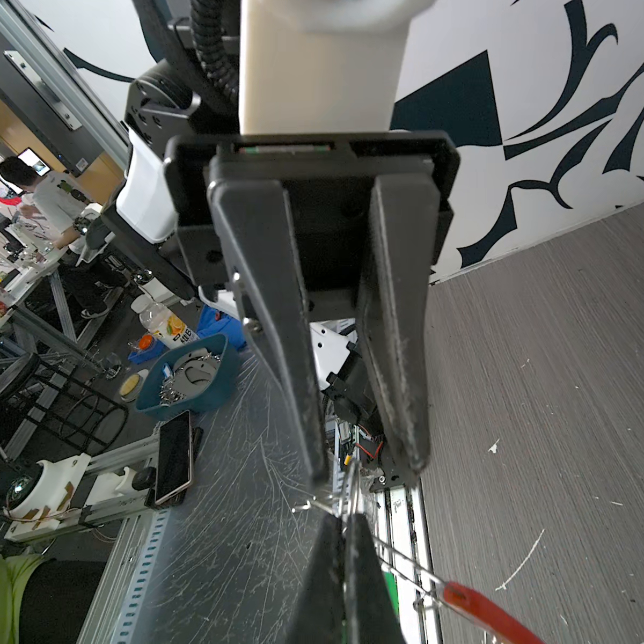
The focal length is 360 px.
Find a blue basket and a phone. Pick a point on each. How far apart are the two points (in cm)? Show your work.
Blue basket: at (218, 392), depth ≈ 74.4 cm
Phone: at (178, 432), depth ≈ 72.6 cm
Offset in the image plane ≈ 10.2 cm
Depth offset = 74.4 − 72.6 = 1.8 cm
Total distance = √(offset in the image plane² + depth offset²) = √(10.2² + 1.8²) = 10.4 cm
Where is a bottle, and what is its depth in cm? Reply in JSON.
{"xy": [164, 325], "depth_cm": 84.3}
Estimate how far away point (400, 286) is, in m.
0.101
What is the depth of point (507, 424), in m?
0.469
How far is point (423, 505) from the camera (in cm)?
46.0
